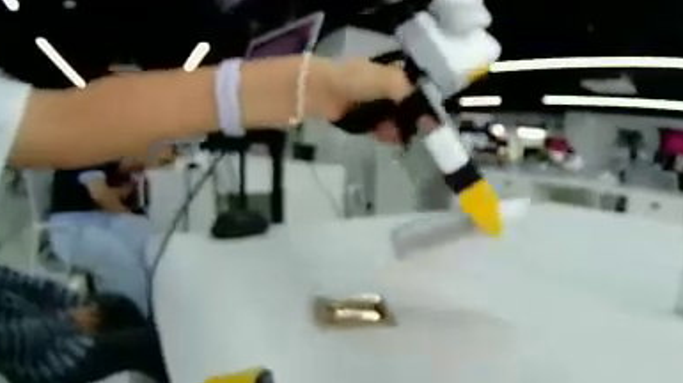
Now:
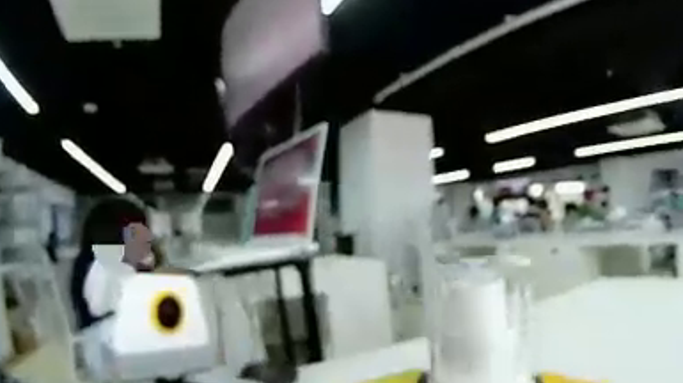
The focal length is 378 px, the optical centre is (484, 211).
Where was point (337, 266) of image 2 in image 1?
[300, 169]
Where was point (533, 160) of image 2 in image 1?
[499, 100]
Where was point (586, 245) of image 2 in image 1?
[540, 182]
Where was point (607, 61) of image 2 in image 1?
[590, 16]
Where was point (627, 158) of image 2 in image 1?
[593, 114]
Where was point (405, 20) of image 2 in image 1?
out of view
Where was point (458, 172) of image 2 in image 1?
hidden
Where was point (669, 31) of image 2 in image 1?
[659, 0]
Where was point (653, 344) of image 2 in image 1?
[592, 246]
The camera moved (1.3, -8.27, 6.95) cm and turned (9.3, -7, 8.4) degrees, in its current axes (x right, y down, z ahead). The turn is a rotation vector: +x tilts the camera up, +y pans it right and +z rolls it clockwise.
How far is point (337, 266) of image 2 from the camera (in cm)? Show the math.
Same point in image 1: (300, 169)
Lens distortion: too large to triangulate
Estimated depth ≈ 194.5 cm
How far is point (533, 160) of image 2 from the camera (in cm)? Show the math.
Same point in image 1: (499, 100)
Lens distortion: small
Corrected for the turn = (499, 100) rotated by (-9.3, 7, -8.4) degrees = (533, 159)
Disparity in y = 159 − 160 = -1 px, too small to triangulate
Estimated depth ≈ 553.3 cm
